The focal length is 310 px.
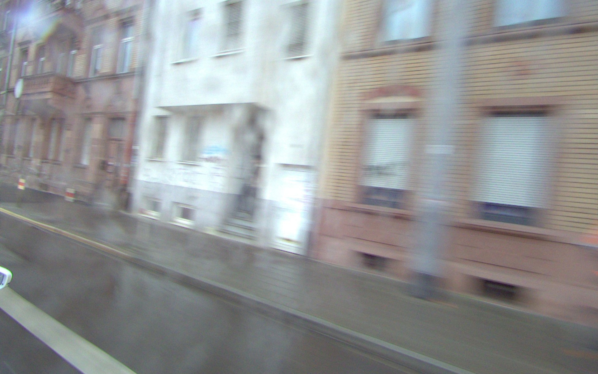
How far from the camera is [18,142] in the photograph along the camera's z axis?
16.0 m

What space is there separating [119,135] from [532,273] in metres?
13.5

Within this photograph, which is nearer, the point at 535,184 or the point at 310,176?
the point at 535,184

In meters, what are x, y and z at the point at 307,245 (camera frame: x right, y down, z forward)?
(0.17, 1.14, 7.22)

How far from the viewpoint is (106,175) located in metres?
12.3

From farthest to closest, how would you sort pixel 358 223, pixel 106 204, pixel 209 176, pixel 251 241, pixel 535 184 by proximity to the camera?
pixel 106 204, pixel 209 176, pixel 251 241, pixel 358 223, pixel 535 184

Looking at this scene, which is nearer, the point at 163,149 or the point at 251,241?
the point at 251,241

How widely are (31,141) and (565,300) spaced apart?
21582 millimetres

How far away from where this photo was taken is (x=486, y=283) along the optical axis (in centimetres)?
586

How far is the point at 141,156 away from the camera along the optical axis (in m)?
10.6

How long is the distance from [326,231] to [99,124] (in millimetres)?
10620

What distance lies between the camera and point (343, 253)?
668cm

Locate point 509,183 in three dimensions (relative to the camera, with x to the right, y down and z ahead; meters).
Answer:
(3.73, -0.20, 5.47)

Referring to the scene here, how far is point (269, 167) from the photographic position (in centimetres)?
787

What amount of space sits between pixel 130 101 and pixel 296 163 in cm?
763

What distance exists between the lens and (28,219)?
8.05 metres

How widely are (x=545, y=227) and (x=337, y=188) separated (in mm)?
3750

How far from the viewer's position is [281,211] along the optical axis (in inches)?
307

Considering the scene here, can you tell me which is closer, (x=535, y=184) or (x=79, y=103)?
(x=535, y=184)

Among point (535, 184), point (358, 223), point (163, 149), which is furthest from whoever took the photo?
point (163, 149)

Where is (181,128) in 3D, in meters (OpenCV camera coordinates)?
(-3.74, -2.02, 9.67)

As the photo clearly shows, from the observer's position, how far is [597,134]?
478cm

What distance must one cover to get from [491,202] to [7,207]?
12.6 metres
